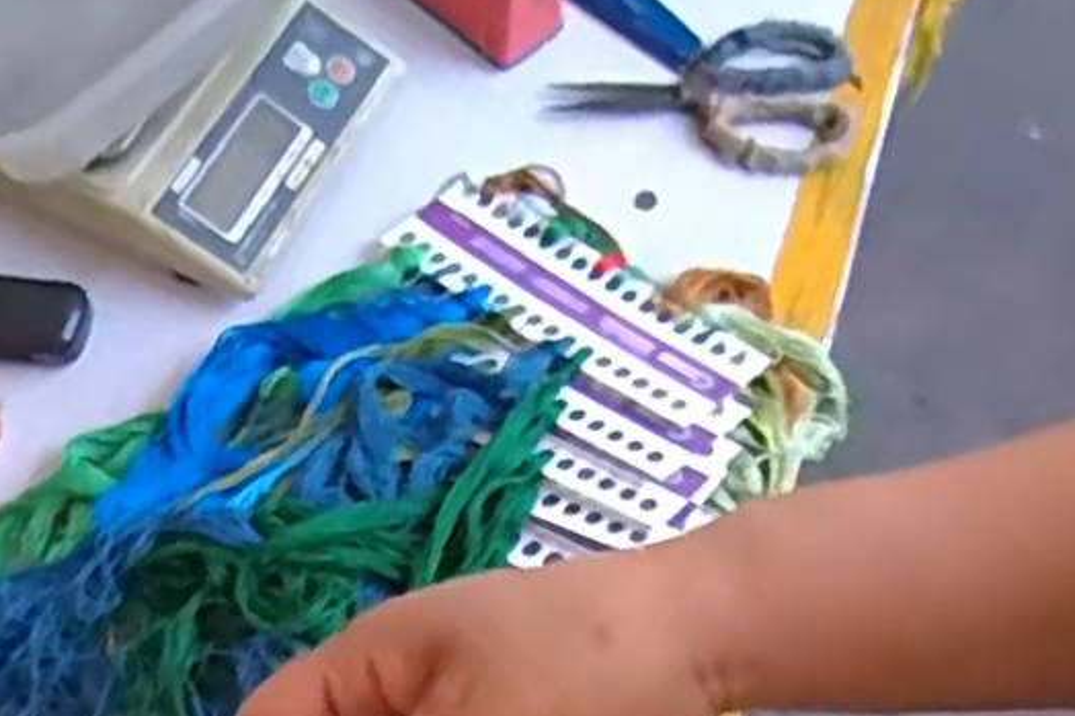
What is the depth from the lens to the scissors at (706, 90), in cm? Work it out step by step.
Edges: (549, 86), (857, 84)
Actual span parallel to the image plane ~ 20.5 cm
Apparent span = sqrt((857 - 549)**2 + (86 - 84)**2) = 308 px
Focal length ~ 1270 px
Distance = focal length * actual span / apparent span = 1270 * 20.5 / 308 = 84.5 cm
